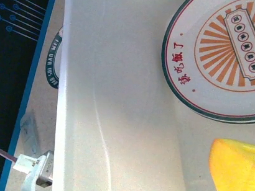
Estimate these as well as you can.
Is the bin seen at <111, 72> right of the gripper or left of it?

right

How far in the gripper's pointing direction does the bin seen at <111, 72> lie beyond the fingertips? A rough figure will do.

6 in

